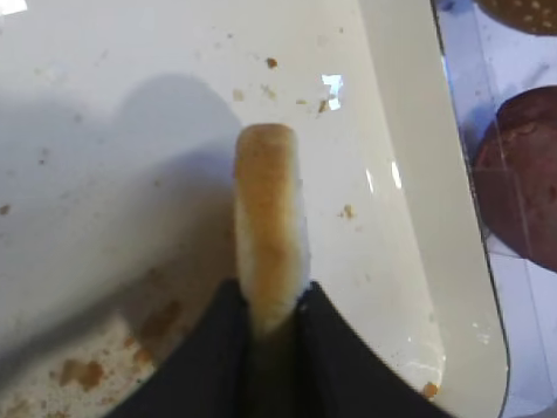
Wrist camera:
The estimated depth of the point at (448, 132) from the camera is 21.2 centimetres.
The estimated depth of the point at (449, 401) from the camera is 25.3 centimetres.
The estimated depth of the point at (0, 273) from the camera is 13.4 centimetres.
